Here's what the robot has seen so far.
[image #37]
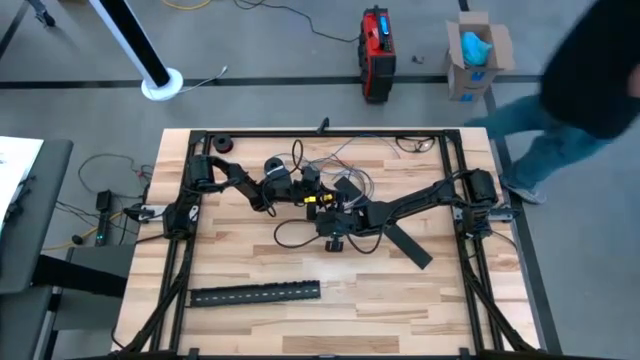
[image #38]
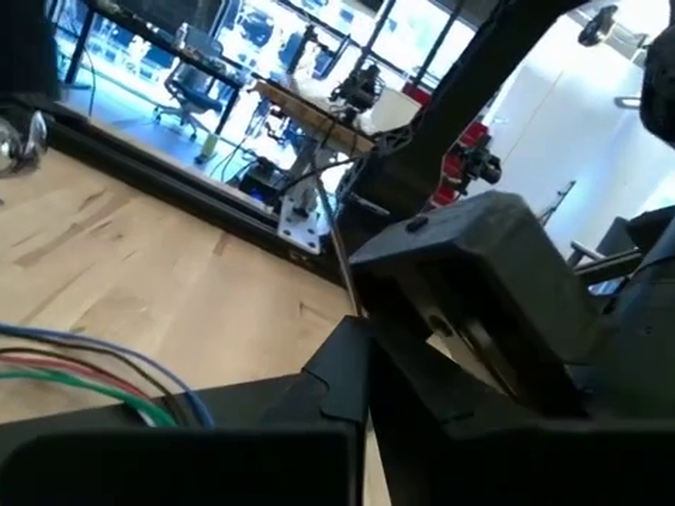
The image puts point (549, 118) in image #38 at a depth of 416.9 centimetres.
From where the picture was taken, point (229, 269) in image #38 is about 40.0 centimetres away.
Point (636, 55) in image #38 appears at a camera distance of 403.3 centimetres.
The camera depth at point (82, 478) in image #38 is 3.6 centimetres.
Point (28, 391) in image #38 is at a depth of 18.7 centimetres.
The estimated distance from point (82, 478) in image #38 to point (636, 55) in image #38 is 511.2 centimetres.
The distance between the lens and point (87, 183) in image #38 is 40.4 centimetres.
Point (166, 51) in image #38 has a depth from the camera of 397.5 centimetres.
